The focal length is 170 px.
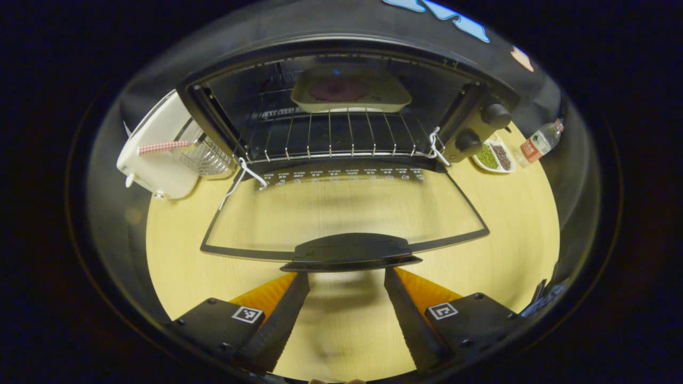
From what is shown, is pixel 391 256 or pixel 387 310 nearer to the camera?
pixel 391 256

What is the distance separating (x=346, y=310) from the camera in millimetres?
161

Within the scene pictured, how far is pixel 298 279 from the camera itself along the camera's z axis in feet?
0.398

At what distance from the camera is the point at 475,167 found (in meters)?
0.249

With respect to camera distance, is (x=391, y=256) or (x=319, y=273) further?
(x=319, y=273)

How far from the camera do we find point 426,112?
0.184 meters

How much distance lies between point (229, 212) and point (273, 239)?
0.301ft

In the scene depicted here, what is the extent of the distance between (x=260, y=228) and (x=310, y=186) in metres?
0.096

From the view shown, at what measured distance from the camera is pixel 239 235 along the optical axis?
7.97 inches

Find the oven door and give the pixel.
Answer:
(341, 213)

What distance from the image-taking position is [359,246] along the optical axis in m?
0.126

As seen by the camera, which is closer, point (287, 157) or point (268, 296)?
point (268, 296)

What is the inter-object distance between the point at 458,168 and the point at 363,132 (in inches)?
7.13

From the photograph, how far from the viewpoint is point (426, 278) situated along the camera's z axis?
0.581 feet

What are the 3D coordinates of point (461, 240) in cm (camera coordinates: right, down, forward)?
(17.1, 7.5, 19.1)

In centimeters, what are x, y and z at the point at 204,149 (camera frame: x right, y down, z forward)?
(-19.7, -7.3, 17.7)

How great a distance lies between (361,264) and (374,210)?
0.362ft

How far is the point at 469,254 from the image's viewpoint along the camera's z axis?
0.186 m
